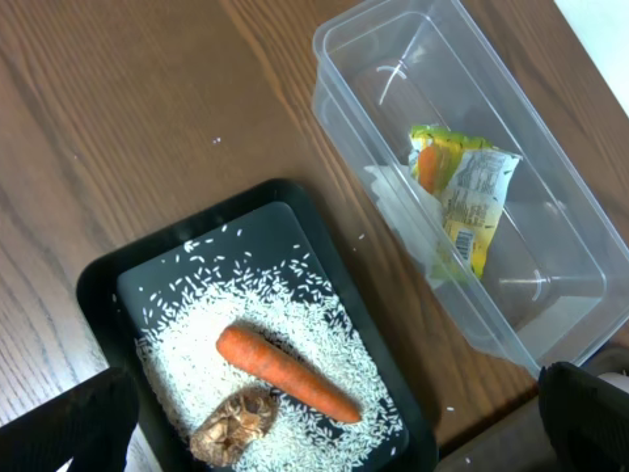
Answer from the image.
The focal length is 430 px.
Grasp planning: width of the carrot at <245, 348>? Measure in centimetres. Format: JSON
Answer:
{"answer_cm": 2.5}
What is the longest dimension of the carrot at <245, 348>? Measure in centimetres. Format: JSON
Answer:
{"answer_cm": 12.9}
